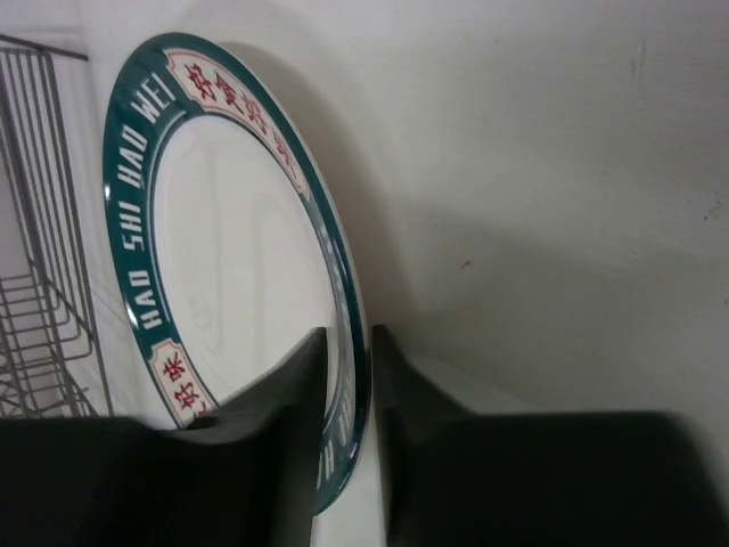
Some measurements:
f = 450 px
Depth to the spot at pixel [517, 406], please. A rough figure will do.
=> 5 in
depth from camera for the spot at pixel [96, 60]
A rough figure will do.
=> 10 in
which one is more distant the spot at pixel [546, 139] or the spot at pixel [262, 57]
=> the spot at pixel [262, 57]
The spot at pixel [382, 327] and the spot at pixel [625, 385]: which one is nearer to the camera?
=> the spot at pixel [625, 385]
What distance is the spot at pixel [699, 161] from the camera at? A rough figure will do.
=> 3 in
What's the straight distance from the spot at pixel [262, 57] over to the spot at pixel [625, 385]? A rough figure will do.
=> 6 in
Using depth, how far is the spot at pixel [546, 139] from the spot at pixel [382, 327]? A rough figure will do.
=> 3 in
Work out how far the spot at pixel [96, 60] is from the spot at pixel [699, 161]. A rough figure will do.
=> 12 in
